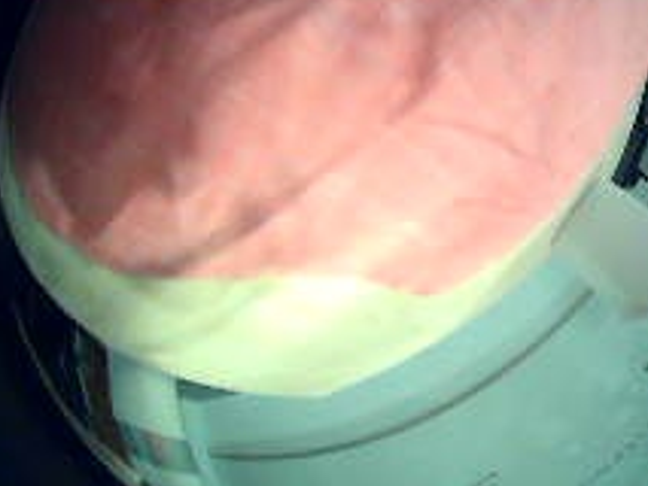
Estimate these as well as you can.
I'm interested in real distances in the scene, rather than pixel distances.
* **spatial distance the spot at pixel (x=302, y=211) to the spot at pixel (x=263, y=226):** 18 millimeters
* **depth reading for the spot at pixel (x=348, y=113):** 62 millimeters
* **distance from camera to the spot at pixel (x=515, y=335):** 626 millimeters
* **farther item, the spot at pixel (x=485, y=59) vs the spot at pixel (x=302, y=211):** the spot at pixel (x=302, y=211)
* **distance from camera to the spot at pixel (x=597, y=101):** 43 millimeters
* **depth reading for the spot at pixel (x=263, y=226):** 97 millimeters
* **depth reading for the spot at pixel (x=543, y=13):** 25 millimeters
